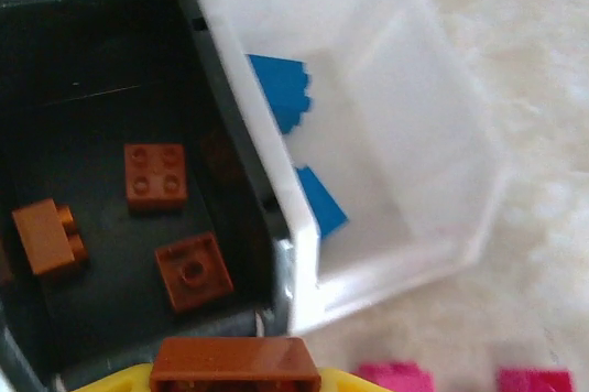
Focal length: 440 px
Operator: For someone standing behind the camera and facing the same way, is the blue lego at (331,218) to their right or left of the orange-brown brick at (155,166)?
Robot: right
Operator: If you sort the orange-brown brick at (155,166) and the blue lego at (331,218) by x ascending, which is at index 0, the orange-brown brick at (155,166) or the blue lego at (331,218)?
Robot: the orange-brown brick
